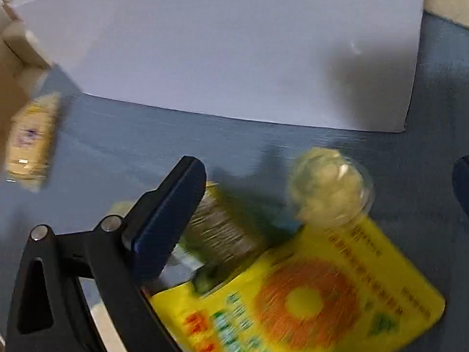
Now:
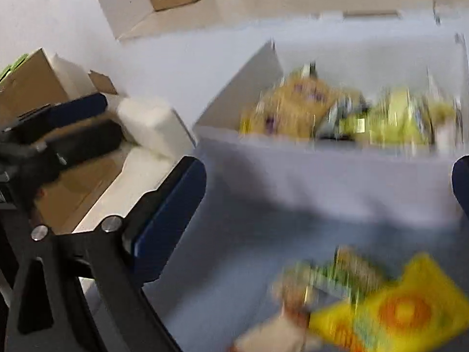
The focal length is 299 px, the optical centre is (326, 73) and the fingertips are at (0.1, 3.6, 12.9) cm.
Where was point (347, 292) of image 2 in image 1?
[197, 262]
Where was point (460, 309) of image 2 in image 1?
[413, 299]
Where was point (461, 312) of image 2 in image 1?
[415, 305]
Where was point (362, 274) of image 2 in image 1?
[226, 227]
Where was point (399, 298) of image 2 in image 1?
[293, 274]
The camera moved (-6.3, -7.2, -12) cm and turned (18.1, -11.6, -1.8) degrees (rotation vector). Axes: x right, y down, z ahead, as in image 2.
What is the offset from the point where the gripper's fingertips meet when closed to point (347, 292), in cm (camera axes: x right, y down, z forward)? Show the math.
In image 1: (197, 262)
Lens distortion: too large to triangulate
Depth by eye ≈ 20.7 cm
Right of the camera ≈ 1.8 cm
Down from the camera ≈ 18.9 cm
From the fingertips = (right, down, depth) - fingertips = (1.8, 18.9, 20.7) - (0.1, 3.6, 12.9) = (1.7, 15.3, 7.8) cm
Between the fingers? no
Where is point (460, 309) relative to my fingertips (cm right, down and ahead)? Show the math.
In image 1: (413, 299)
Lens distortion: too large to triangulate
Depth by eye ≈ 17.8 cm
Right of the camera ≈ 11.6 cm
Down from the camera ≈ 20.4 cm
From the fingertips = (right, down, depth) - fingertips = (11.6, 20.4, 17.8) - (0.1, 3.6, 12.9) = (11.5, 16.8, 4.9) cm
Between the fingers? no
